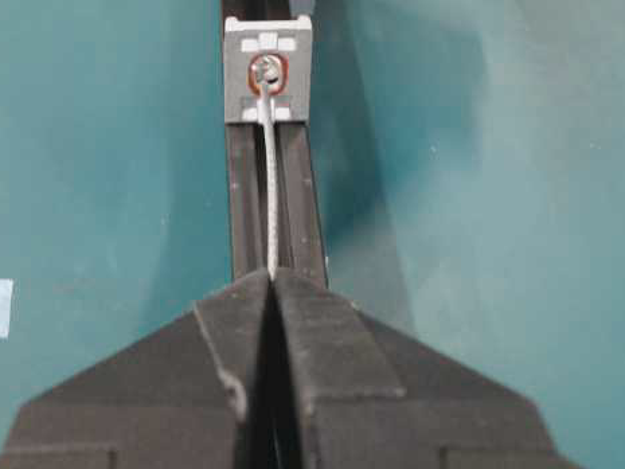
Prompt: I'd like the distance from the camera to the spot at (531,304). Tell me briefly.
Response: Close to 0.230 m.

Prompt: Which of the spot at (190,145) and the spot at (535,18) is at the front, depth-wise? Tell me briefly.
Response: Looks like the spot at (190,145).

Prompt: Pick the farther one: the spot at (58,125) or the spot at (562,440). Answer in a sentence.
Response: The farther one is the spot at (58,125).

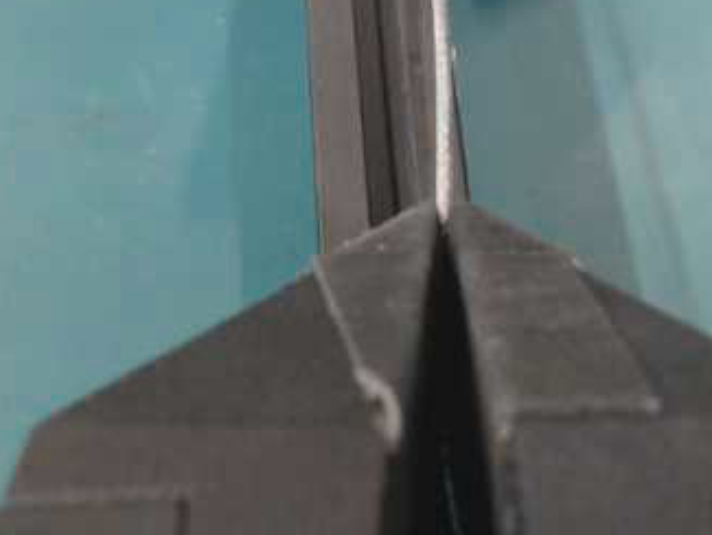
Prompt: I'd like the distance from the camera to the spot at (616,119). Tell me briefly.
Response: Close to 0.234 m.

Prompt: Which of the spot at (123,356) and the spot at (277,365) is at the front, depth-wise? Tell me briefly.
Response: Looks like the spot at (277,365).

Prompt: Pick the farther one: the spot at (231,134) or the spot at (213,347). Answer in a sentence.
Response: The farther one is the spot at (231,134).

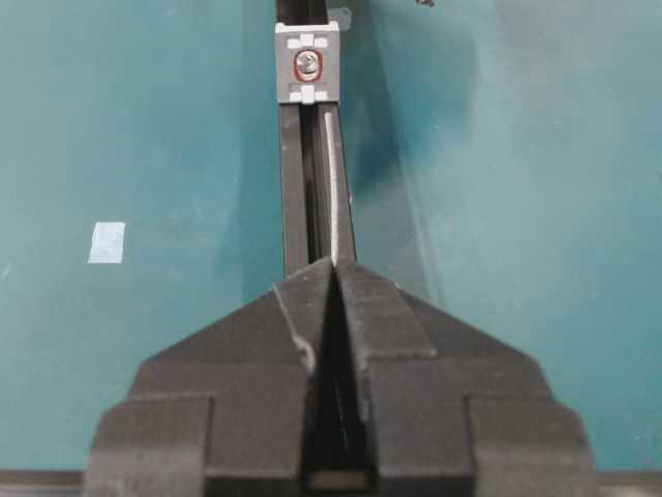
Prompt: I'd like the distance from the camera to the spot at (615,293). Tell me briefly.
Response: Close to 0.225 m.

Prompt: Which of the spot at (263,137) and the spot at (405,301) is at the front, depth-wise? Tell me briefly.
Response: Looks like the spot at (405,301).

